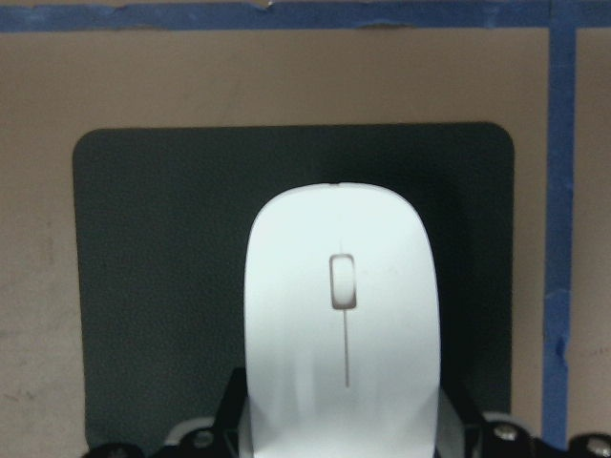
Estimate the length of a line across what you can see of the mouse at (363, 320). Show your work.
Actual size ~ 5.9 cm
Edges: (244, 320), (438, 320)
Size in pixels = 438 - 244 = 194 px
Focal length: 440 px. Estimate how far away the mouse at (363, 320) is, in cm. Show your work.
Depth = focal length * actual size / size in pixels = 440 * 5.9 / 194 = 13.4 cm
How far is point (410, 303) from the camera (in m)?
0.136
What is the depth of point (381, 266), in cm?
13.5
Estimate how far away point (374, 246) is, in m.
0.135
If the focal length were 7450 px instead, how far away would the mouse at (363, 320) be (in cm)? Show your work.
Depth = focal length * actual size / size in pixels = 7450 * 5.9 / 194 = 226.6 cm
